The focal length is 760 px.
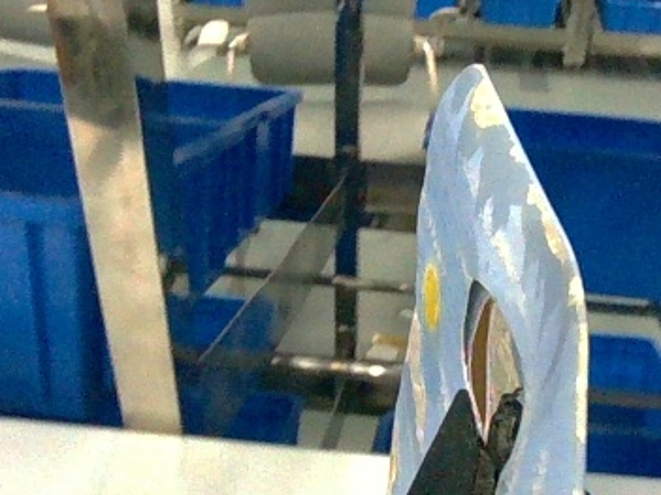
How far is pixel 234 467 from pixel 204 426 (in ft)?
0.206

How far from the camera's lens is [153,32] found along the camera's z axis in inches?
14.86

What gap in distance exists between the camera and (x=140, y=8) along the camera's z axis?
1.185 feet

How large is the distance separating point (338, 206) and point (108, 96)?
672 mm

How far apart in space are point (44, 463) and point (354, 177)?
69.3 cm

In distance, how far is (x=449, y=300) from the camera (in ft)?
0.389

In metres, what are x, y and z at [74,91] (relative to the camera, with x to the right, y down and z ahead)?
(-0.119, -0.074, 0.371)

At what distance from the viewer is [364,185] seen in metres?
1.110

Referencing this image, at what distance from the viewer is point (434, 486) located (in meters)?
0.077

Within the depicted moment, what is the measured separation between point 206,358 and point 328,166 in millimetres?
587

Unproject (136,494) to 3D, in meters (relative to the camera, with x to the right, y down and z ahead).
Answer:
(-0.108, 0.140, 0.445)

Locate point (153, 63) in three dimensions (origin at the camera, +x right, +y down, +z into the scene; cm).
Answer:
(-8.5, -9.1, 38.1)

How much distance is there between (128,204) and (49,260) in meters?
0.149

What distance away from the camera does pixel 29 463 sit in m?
0.465

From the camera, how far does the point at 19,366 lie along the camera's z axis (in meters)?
0.555

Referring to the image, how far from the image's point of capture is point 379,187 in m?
1.109

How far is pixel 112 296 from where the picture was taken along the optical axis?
428mm
